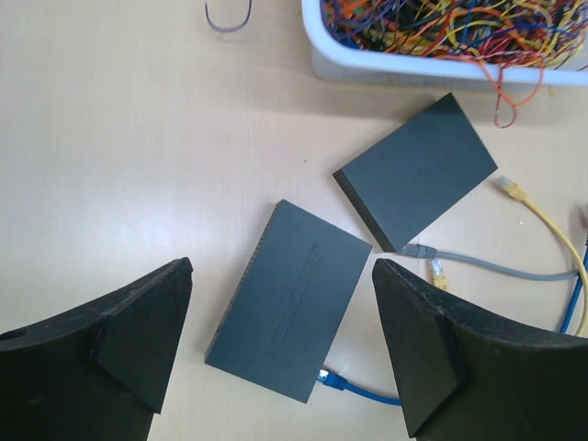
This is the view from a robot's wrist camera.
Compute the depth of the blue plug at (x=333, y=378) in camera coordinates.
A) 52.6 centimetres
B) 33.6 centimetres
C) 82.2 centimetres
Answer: B)
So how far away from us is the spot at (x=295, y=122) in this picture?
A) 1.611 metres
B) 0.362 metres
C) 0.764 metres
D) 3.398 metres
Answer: B)
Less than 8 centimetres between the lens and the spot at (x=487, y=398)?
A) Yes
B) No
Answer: A)
